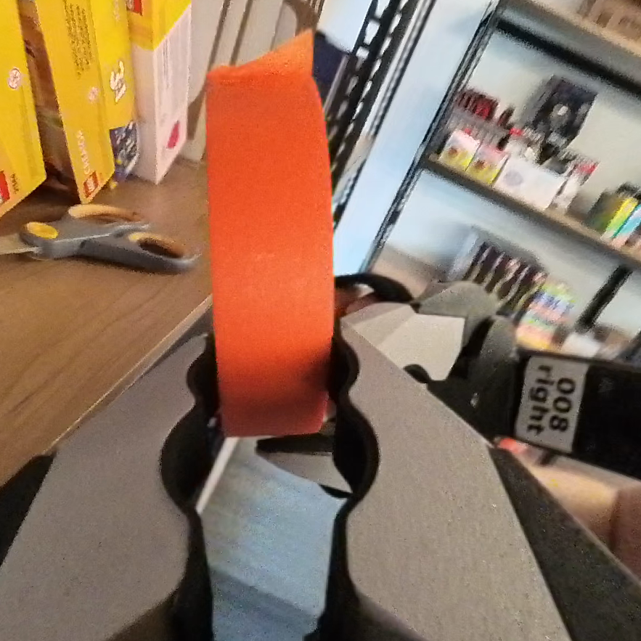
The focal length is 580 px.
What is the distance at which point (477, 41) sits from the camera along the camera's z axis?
2620 millimetres

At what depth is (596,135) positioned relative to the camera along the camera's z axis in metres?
2.984

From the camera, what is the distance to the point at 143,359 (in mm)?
274

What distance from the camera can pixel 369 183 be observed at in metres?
3.125

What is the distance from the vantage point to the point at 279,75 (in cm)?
13.0

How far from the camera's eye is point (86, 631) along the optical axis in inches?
2.42

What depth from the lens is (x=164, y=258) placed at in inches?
14.53

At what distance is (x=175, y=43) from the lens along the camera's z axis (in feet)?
1.463
